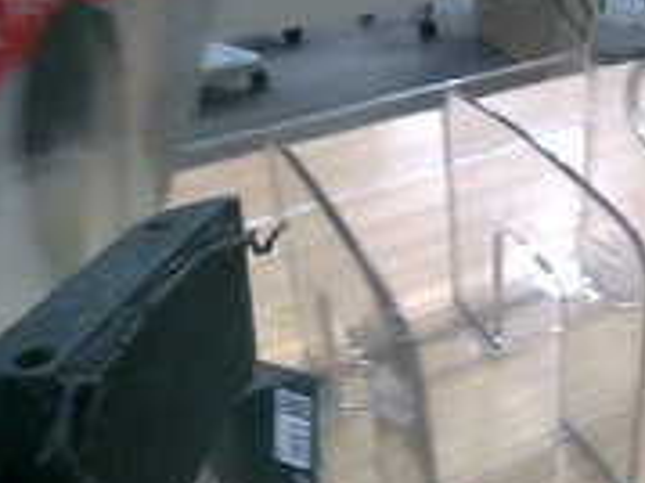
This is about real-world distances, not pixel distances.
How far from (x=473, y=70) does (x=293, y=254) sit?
1.898m

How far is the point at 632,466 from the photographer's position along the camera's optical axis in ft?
0.904

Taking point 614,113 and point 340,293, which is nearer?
point 340,293

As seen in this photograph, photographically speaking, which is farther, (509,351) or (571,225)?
(509,351)

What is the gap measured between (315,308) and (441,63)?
1.956 meters

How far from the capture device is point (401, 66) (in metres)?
2.194

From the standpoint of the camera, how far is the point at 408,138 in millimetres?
345

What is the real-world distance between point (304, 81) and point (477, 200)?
1.880 meters

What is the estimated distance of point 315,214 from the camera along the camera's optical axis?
26.7 cm

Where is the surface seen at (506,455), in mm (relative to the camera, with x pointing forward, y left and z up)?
(321, -76, -89)

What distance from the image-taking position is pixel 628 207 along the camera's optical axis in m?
0.356

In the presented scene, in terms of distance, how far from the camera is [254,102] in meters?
2.087

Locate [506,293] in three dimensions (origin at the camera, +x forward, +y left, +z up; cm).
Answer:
(35.3, -8.4, -2.4)

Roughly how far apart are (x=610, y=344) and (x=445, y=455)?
0.098 meters

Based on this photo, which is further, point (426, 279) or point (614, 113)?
point (426, 279)

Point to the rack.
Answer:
(545, 297)

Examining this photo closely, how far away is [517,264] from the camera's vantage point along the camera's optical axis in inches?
12.53

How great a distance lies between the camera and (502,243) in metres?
0.324
